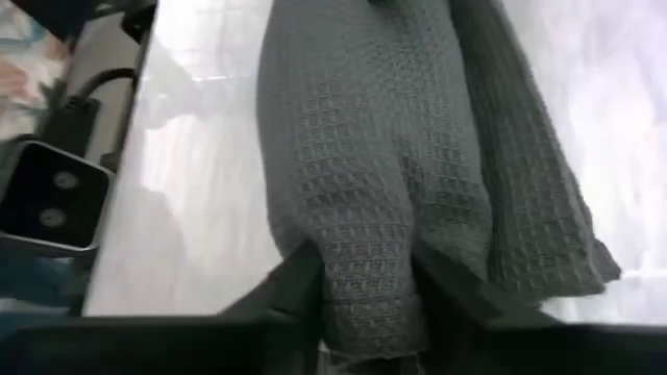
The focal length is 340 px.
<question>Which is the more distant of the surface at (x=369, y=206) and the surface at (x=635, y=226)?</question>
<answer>I think the surface at (x=635, y=226).</answer>
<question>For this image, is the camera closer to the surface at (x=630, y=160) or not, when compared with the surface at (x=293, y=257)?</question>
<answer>no</answer>
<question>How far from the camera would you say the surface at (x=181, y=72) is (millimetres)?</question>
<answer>Around 176 mm.</answer>
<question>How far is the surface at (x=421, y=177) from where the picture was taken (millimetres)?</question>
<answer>I'd say 99 mm.</answer>
